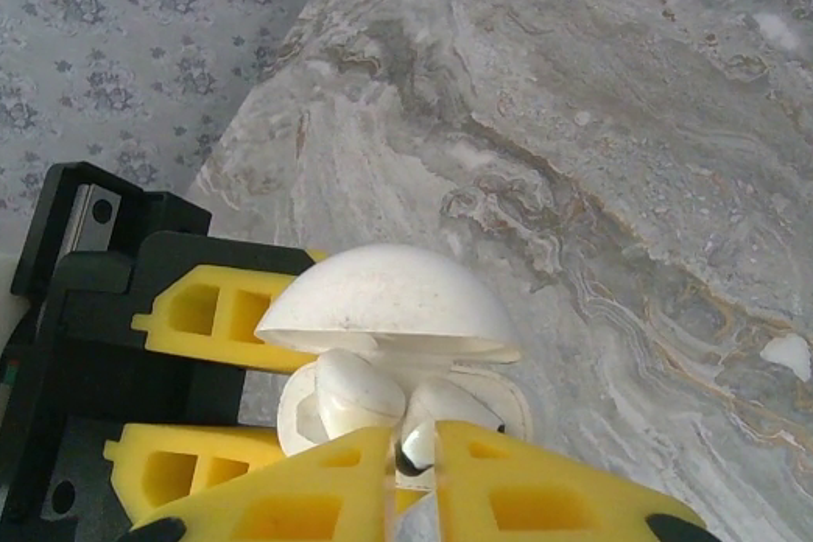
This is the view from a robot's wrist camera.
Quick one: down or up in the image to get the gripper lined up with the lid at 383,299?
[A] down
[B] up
[B]
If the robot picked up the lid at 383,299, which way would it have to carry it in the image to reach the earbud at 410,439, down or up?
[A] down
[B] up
[A]
